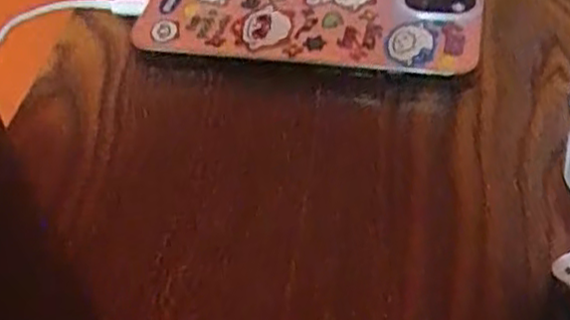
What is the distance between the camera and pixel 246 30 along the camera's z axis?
0.298 m

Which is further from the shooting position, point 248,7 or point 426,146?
point 248,7

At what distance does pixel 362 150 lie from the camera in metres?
0.267

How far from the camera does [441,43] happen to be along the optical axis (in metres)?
0.290

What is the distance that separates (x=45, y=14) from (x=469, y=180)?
20.0 centimetres

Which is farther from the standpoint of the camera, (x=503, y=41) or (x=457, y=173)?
(x=503, y=41)

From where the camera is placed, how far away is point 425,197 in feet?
0.838

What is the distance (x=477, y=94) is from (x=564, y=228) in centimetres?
6.4

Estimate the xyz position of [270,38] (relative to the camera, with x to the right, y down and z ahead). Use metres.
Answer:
(-0.006, -0.048, 0.296)

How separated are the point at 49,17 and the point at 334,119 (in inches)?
5.82

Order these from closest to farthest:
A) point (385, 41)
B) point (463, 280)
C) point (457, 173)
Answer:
point (463, 280) < point (457, 173) < point (385, 41)

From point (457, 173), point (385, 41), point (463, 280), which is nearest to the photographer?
point (463, 280)

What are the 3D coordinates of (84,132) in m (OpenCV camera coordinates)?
(-0.073, -0.010, 0.275)

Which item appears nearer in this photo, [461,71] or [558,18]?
[461,71]

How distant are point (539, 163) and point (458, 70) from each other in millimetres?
47

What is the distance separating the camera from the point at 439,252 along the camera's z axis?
243 mm

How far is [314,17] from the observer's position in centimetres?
29.9

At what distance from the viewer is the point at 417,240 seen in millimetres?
246

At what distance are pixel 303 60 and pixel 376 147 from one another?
0.047 m

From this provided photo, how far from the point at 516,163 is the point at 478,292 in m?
0.057

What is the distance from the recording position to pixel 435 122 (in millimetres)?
278

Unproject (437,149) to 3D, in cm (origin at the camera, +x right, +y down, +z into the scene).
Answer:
(5.5, -0.4, 27.0)

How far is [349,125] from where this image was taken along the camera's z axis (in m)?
0.273
